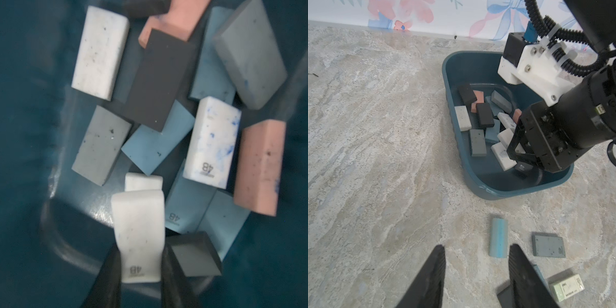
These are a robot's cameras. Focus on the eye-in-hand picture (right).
The forward offset of the light blue eraser at [498, 237] from the gripper's fingertips along the gripper's axis is 10.3 centimetres.
The side-to-side move that centers the gripper on the light blue eraser at [498, 237] is 2.6 centimetres to the right.
